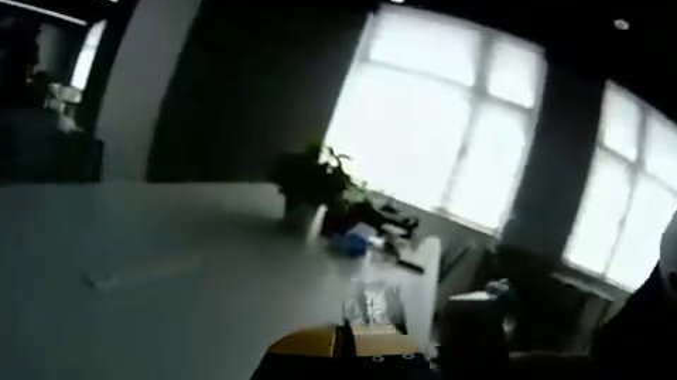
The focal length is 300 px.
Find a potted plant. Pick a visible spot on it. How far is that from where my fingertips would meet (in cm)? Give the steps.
Where the fingertips would meet: pixel (328, 313), depth ≈ 12.4 cm
Potted plant: pixel (313, 180), depth ≈ 114.8 cm
Ahead = object depth - fingertip depth = 114.8 - 12.4 = 102.4 cm
Right of the fingertips ≈ -7.9 cm
Down from the fingertips ≈ -11.6 cm
Distance = √(ahead² + right² + down²) = √(102.4² + (-7.9)² + (-11.6)²) = 103.4 cm
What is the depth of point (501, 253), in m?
1.988
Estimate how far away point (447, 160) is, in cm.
230.2
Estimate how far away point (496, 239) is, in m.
2.163
